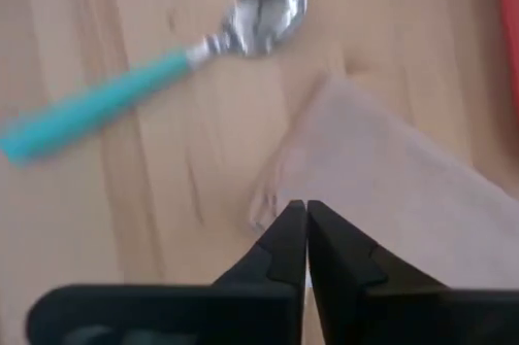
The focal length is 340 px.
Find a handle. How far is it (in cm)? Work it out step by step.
Position in the image: (41, 132)
Edges: (1, 149), (190, 69)
Apparent size = √((190 - 1)² + (149 - 69)²) = 205 px
Physical size ≈ 11.2 cm
Depth = focal length · physical size / apparent size = 340 · 11.2 / 205 = 18.6 cm
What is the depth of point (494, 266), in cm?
25.4
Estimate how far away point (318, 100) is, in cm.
23.2
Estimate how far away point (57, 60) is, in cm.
19.7
